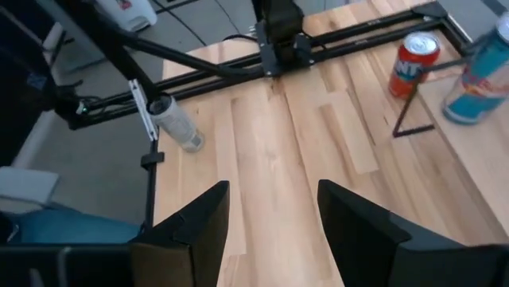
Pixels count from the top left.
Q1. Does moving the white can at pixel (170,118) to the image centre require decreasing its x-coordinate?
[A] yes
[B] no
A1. B

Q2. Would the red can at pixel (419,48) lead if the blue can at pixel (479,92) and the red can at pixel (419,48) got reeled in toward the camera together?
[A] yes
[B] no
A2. B

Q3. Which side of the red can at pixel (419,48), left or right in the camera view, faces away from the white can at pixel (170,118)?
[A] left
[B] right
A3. B

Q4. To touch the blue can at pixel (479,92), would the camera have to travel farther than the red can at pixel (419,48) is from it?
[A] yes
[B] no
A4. B

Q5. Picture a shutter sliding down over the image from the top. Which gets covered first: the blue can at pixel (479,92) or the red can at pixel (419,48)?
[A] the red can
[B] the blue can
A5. A

